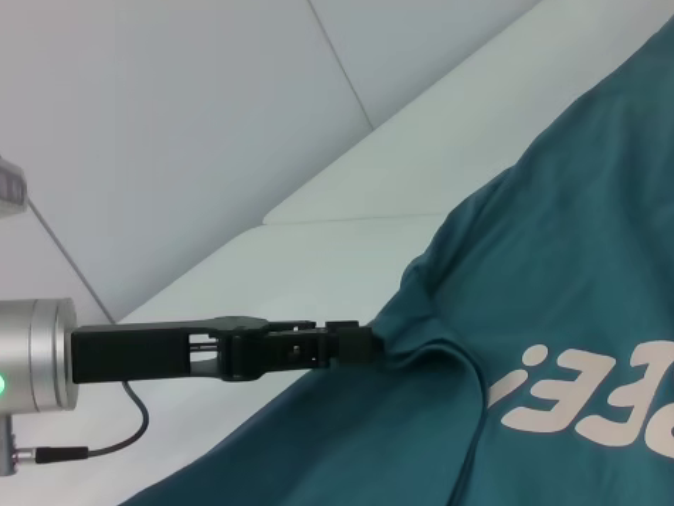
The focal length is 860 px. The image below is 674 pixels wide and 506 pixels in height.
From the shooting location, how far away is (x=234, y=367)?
1.348ft

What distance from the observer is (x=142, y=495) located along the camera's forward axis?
0.456 meters

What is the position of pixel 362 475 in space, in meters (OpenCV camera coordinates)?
(0.012, 0.103, 0.395)

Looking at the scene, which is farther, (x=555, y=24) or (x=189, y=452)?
(x=555, y=24)

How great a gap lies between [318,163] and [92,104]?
0.861 feet

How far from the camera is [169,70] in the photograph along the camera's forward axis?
89.1 cm

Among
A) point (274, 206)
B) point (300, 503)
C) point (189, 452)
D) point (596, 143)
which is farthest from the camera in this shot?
point (274, 206)

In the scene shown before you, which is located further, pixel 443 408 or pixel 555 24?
pixel 555 24

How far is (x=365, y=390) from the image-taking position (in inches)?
18.17

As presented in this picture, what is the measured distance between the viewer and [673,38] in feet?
2.276

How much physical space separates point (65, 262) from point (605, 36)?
1.898 ft

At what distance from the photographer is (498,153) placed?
716mm

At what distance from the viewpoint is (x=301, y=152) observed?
0.981 meters

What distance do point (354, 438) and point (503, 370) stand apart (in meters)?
0.081

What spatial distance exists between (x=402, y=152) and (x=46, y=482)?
0.462m

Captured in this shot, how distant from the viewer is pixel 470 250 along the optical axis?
560 millimetres

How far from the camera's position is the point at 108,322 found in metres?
0.873

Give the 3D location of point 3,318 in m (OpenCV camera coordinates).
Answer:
(-0.147, 0.029, 0.387)

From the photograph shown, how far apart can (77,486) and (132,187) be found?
390mm

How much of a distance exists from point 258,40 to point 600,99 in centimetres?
40.9

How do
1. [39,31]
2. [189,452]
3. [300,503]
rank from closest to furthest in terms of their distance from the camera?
[300,503]
[189,452]
[39,31]

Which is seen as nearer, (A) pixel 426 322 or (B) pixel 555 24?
(A) pixel 426 322

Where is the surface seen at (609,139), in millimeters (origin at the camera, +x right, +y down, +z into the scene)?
(188, -78, 593)
